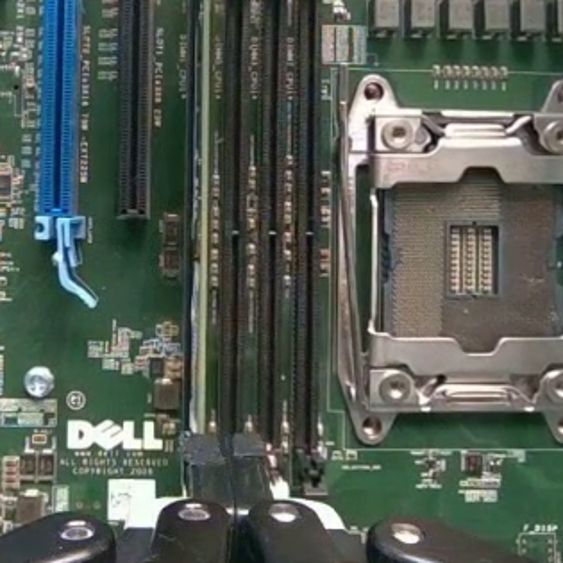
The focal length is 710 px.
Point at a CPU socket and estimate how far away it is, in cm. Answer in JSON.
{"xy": [479, 297], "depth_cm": 19.8}
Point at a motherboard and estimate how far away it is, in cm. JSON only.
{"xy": [113, 113], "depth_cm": 20.0}
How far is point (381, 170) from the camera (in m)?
0.194
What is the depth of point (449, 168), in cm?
19.4
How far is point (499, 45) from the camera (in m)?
0.203
